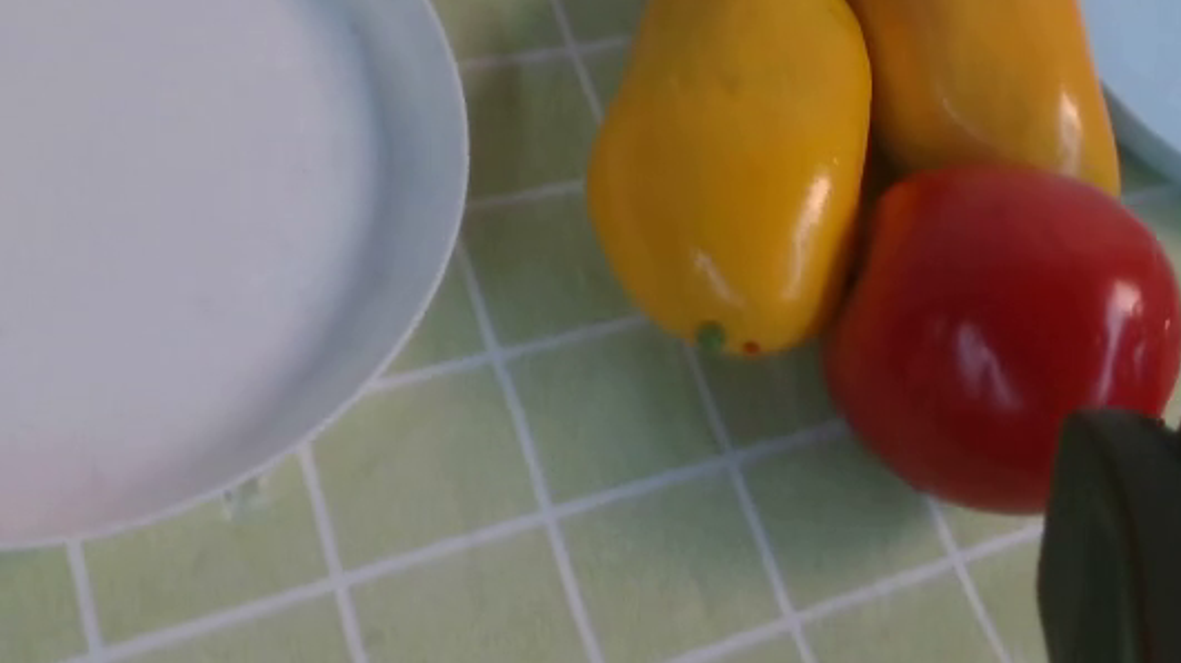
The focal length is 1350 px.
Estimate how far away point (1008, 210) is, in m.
0.301
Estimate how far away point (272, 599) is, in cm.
28.2
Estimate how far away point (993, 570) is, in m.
0.336
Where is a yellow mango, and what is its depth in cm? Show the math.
Pixel: (730, 147)
Opposite edges: (604, 120), (861, 168)
Span in the image = √((861 − 604)² + (168 − 120)²) = 261 px
True span ≈ 6.3 cm
Depth = focal length × true span / span in the image = 1350 × 6.3 / 261 = 32.6 cm
